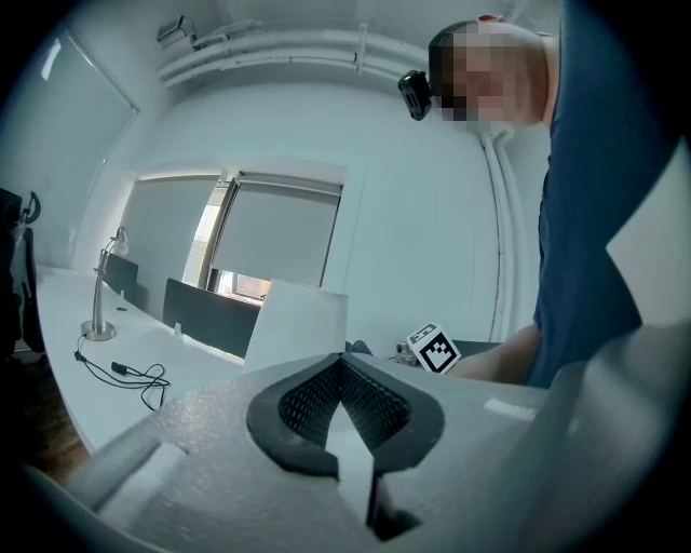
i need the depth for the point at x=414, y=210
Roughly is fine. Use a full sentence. The estimated depth of the point at x=414, y=210 from the camera is 815 millimeters.
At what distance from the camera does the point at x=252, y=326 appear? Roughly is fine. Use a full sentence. Looking through the camera, the point at x=252, y=326 is about 603 millimeters away.
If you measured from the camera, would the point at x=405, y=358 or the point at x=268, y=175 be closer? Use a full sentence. Between the point at x=405, y=358 and the point at x=268, y=175, the one that comes first in depth is the point at x=405, y=358.
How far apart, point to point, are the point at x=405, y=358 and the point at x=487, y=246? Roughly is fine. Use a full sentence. The straight-line distance between the point at x=405, y=358 and the point at x=487, y=246 is 1061 millimeters.
